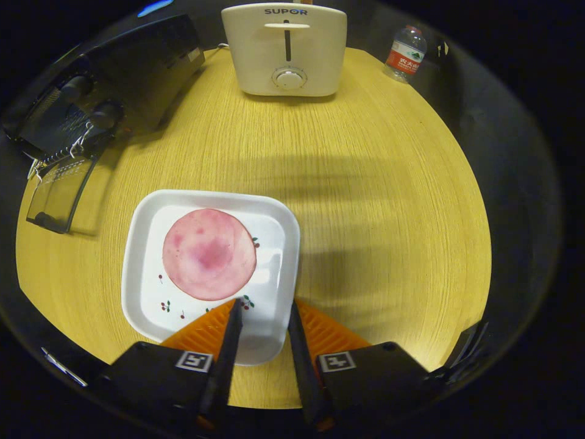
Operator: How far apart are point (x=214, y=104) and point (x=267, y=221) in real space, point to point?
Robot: Straight line: 8.0 inches.
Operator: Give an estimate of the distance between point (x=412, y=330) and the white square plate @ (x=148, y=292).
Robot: Approximately 9.7 inches.
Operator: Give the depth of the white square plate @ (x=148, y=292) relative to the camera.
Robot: About 5.1 inches from the camera.
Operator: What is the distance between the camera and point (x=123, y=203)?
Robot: Somewhere near 6.2 inches.
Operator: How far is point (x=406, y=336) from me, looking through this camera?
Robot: It's 4.8 inches away.
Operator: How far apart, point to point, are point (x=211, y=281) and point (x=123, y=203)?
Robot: The distance is about 5.9 inches.
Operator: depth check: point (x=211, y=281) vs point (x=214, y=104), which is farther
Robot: Looks like point (x=214, y=104).
